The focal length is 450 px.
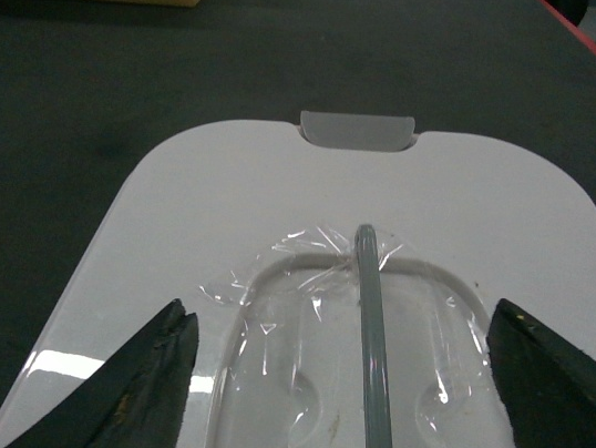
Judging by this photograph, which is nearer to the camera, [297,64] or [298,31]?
[297,64]

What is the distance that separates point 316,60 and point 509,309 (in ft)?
2.329

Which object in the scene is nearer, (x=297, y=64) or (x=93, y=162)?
(x=93, y=162)

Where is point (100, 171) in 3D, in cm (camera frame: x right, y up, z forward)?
(-21.9, 5.9, 49.6)

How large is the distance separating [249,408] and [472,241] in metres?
0.118

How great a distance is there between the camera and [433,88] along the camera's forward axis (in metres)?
0.685

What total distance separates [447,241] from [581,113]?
1.929ft

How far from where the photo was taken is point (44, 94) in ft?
2.040

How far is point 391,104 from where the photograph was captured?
2.106 feet

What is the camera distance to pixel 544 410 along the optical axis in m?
0.080

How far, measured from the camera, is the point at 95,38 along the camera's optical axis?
77.5 centimetres

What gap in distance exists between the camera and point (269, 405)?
0.144 metres

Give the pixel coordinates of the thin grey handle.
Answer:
[365,332]

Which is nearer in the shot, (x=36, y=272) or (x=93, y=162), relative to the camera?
(x=36, y=272)

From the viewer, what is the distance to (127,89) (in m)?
0.642

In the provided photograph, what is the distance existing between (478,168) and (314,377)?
14.5 centimetres

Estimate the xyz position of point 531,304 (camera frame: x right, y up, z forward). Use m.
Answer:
(0.091, -0.031, 0.172)

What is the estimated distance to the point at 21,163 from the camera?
0.501 metres
